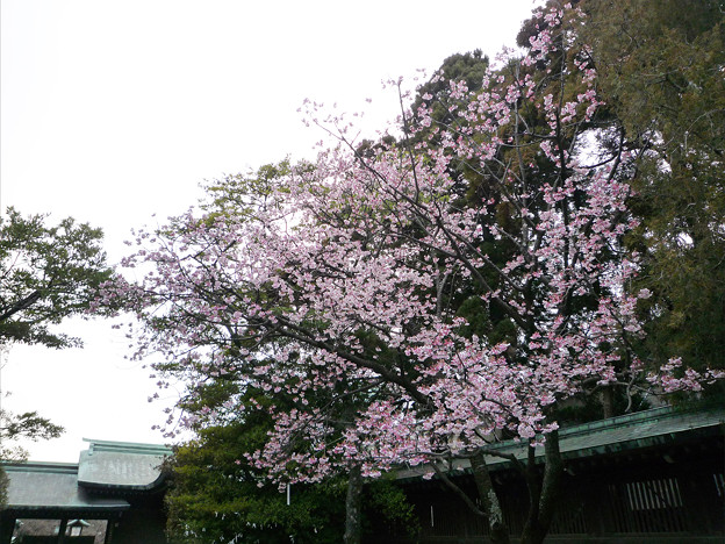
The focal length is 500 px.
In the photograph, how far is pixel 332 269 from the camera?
9.25 metres

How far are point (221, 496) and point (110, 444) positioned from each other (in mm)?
12610

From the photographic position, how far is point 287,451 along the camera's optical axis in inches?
331

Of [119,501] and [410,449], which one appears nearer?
[410,449]

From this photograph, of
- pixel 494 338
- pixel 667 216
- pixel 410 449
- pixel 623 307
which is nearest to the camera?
pixel 667 216

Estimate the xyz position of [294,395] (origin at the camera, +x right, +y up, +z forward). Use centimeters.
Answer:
(-150, -272, 1111)

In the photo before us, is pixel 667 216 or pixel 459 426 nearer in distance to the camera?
pixel 667 216

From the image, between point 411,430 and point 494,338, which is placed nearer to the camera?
point 411,430

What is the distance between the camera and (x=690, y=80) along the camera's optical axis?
5.17 metres

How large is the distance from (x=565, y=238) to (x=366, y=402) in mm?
6120

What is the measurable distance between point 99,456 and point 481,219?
1710 centimetres

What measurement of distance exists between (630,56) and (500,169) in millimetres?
5587

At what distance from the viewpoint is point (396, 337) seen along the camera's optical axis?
7.98m

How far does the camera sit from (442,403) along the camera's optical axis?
23.8 ft

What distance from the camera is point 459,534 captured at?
32.1ft

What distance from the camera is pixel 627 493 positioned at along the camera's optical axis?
6.98 meters

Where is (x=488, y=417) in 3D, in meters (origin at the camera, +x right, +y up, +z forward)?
(1.80, -2.09, 7.22)

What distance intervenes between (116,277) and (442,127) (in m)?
10.4

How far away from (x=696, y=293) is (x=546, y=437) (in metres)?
2.54

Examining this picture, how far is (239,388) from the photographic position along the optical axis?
36.5ft

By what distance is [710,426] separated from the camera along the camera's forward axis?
5488 millimetres

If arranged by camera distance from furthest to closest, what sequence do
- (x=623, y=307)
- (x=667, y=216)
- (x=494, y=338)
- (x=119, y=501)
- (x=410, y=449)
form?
1. (x=119, y=501)
2. (x=494, y=338)
3. (x=410, y=449)
4. (x=623, y=307)
5. (x=667, y=216)

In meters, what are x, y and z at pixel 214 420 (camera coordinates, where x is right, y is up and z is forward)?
(-3.21, -3.21, 10.94)
